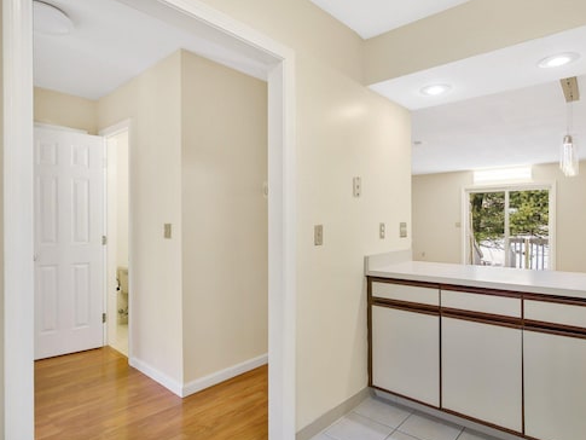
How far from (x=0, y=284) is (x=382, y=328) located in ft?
6.97

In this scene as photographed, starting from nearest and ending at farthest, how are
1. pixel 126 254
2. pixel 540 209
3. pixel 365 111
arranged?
1. pixel 365 111
2. pixel 126 254
3. pixel 540 209

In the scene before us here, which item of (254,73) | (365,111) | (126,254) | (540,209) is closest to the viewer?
(365,111)

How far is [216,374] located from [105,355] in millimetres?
1363

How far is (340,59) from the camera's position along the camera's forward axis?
237 cm

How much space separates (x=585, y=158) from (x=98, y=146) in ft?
26.9

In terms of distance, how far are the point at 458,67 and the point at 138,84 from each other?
258 cm

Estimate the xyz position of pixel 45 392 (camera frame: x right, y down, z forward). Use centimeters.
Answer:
(-184, 129, 280)

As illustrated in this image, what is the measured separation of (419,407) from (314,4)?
2.63 meters

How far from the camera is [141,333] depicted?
3167mm

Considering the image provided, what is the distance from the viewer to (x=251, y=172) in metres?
3.21

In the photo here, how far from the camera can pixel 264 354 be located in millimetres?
3318

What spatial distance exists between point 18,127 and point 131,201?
2.22 meters

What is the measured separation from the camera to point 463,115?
155 inches

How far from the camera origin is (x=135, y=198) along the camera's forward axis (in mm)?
3223

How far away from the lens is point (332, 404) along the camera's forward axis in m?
2.29

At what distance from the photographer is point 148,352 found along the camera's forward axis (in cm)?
309

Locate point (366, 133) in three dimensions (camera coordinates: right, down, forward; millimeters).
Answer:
(542, -631, 2612)

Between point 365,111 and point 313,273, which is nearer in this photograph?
point 313,273

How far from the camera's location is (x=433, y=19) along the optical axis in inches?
87.2

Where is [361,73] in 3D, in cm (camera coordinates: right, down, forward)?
(50, -105, 256)

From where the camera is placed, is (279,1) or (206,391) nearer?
(279,1)
